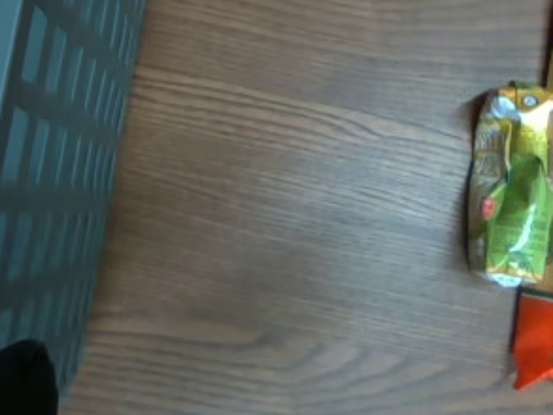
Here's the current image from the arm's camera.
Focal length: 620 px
How far away from the viewer does pixel [272, 163] sit?
a: 923 millimeters b: 436 millimeters
Answer:
b
In three-dimensional space, how far apart are pixel [150, 338] and pixel [272, 163]?
a: 97 millimeters b: 145 millimeters
Answer:
b
What is the distance between the camera and pixel [225, 272]?
a: 1266 millimeters b: 437 millimeters c: 744 millimeters
Answer:
b
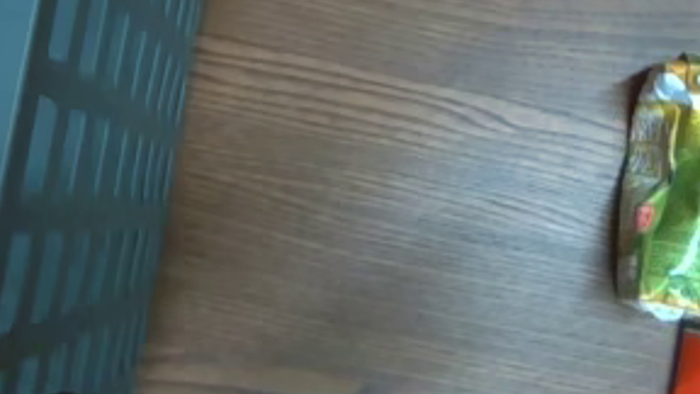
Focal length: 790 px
How far away from the viewer does pixel [339, 268] sit?
a: 227 millimeters b: 432 millimeters c: 119 millimeters
Answer:
b
In three-dimensional space, how far apart are pixel [200, 198] and pixel [200, 171]?
Answer:
14 millimeters
What is the distance between the camera and pixel [560, 105]?
a: 1676 millimeters b: 843 millimeters c: 424 millimeters d: 3333 millimeters
Answer:
c
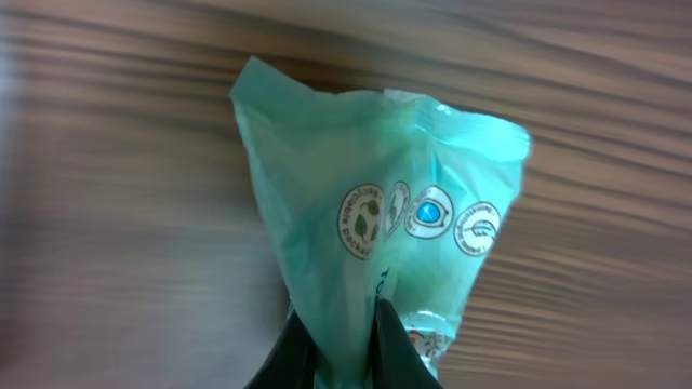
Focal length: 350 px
How far away from the viewer does pixel [433, 195] sit?
a: 110 millimeters b: 236 millimeters c: 508 millimeters
Answer:
a
In three-dimensional space, how far apart are pixel [537, 66] and pixel [250, 255]?
a: 161 millimeters b: 70 millimeters c: 47 millimeters d: 106 millimeters
Answer:
d
What is the distance between the camera and pixel [537, 66]?
a: 100 millimeters b: 143 millimeters
Answer:
a
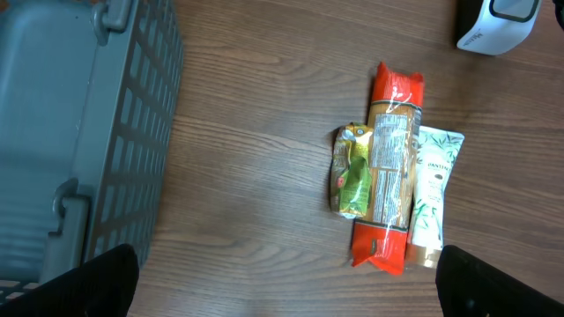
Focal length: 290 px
How far away from the viewer does pixel [522, 50] sit?
a: 493 millimeters b: 167 millimeters c: 848 millimeters d: 287 millimeters
Answer:
a
In three-dimensional space, how far apart are pixel [286, 238] and pixel [473, 170]?
a: 148 millimeters b: 711 millimeters c: 325 millimeters
Answer:
c
What is the distance between the camera and pixel [276, 292]?
a: 230 millimeters b: 418 millimeters
Answer:
b
